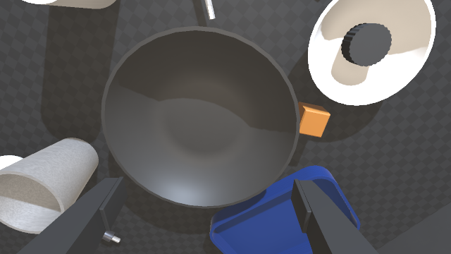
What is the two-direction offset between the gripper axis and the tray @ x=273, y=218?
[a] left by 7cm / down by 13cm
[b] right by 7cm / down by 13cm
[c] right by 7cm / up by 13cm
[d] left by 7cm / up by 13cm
b
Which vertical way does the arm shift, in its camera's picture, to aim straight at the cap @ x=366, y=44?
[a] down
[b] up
b
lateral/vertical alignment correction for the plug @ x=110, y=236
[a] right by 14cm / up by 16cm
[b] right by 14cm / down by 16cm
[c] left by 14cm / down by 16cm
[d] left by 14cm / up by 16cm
c
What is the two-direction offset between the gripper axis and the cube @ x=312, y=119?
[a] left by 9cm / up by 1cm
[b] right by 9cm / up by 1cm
b
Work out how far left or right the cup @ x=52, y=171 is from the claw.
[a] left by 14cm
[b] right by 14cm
a
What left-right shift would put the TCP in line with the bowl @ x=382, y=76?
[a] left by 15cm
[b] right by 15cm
b
